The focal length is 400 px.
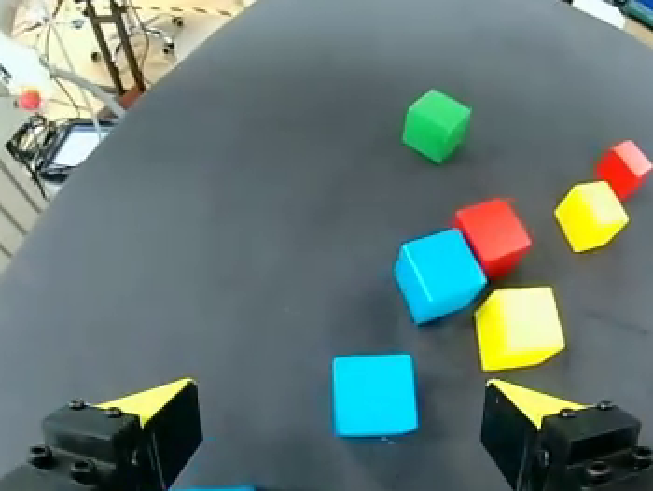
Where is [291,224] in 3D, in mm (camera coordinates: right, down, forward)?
(-19, -11, 213)

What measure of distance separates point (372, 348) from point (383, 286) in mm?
33

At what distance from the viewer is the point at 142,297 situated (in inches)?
7.50

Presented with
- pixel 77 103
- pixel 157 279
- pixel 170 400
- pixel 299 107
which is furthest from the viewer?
pixel 77 103

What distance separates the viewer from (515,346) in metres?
0.147

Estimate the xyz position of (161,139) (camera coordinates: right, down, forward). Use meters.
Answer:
(-0.115, -0.073, 0.251)

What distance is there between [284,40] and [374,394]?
301 mm

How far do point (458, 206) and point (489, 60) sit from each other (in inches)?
7.17

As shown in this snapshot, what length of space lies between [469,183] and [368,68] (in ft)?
0.433

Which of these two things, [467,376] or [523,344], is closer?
[523,344]

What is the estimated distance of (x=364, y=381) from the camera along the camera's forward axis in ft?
0.461

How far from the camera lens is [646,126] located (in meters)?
0.275

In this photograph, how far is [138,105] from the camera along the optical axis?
272 millimetres

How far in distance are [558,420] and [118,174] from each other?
266mm

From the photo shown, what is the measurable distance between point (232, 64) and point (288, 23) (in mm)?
82

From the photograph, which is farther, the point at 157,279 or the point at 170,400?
the point at 157,279

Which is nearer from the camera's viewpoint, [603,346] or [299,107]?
[603,346]

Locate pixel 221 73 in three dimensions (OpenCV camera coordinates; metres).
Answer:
(-0.087, -0.138, 0.289)

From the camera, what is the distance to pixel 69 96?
4.594 feet

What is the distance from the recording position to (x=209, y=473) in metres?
0.147

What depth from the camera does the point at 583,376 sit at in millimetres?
165

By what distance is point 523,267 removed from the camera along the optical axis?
19.9 centimetres

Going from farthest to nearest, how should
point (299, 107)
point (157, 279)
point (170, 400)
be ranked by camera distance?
point (299, 107) → point (157, 279) → point (170, 400)
